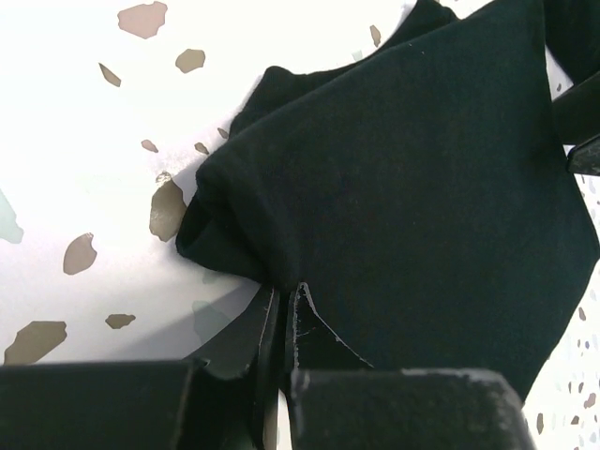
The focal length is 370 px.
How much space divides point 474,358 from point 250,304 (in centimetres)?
17.0

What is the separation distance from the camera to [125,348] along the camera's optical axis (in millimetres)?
122

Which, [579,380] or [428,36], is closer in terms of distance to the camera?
[428,36]

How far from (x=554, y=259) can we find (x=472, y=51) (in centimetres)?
15.9

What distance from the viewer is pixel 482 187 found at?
22.0 cm

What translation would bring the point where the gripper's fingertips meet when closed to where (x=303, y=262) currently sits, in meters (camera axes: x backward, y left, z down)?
(-0.006, -0.007, -0.010)

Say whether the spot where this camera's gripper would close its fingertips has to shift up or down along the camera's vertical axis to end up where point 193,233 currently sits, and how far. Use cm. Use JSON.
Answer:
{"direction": "up", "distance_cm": 2.2}

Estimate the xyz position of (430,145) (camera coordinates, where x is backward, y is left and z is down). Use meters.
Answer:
(-0.197, -0.067, -0.044)

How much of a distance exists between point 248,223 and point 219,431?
91 millimetres

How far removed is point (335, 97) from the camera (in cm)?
16.3

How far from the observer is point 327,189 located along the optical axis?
16.1 centimetres

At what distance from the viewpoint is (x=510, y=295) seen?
0.235 m

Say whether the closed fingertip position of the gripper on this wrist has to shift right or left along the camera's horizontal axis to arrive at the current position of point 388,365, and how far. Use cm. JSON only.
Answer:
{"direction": "right", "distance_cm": 4.9}

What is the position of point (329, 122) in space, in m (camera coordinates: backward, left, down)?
(-0.162, -0.010, -0.047)

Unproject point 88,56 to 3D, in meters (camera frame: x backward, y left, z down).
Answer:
(-0.122, 0.074, -0.058)

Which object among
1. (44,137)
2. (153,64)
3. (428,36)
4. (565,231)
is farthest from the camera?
(565,231)

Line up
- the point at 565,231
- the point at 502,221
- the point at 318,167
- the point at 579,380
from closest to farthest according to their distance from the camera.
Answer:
the point at 318,167 < the point at 502,221 < the point at 565,231 < the point at 579,380

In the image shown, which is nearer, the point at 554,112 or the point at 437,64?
the point at 437,64

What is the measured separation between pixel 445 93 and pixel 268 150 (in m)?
0.118

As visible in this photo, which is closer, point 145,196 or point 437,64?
point 145,196

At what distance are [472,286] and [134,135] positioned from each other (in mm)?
193

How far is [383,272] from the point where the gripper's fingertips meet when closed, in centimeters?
5.6

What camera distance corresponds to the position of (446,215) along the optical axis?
8.02 inches

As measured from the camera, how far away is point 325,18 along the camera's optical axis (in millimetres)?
186

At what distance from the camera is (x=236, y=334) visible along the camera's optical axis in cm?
8.9

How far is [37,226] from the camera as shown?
11.1 cm

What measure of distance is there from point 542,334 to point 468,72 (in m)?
0.187
